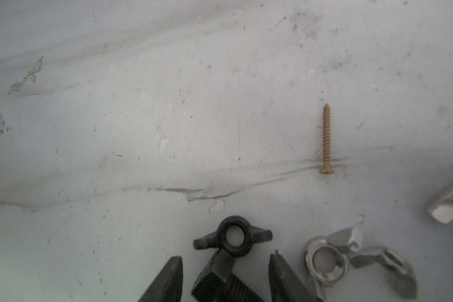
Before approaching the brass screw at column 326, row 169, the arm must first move 5.7cm to the right and 3.8cm up.
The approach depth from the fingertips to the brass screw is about 2.5cm.
